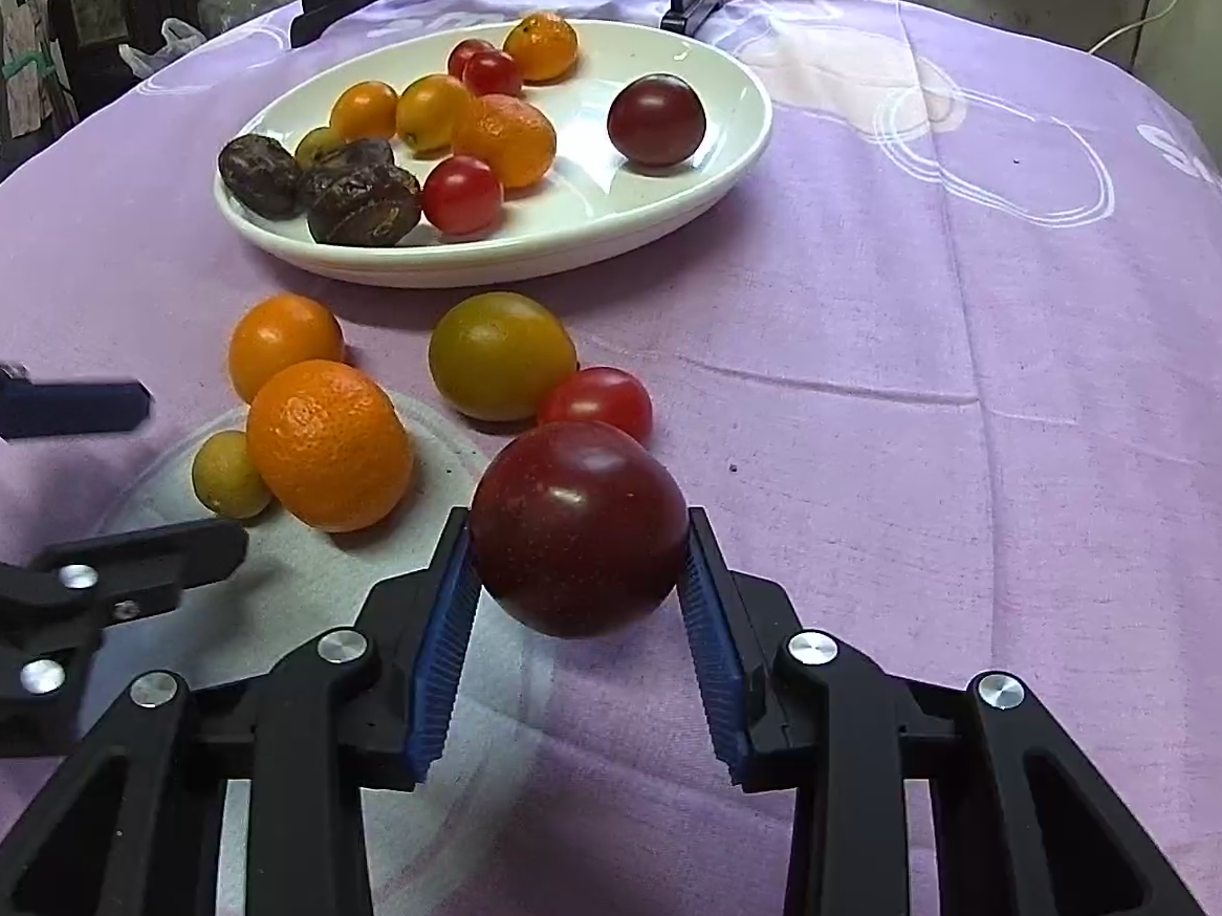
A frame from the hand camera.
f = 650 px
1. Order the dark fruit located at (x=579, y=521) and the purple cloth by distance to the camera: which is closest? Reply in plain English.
I'd say the dark fruit.
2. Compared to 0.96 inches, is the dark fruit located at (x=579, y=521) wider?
yes
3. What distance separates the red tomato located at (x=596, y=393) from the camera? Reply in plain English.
6.5 inches or so.
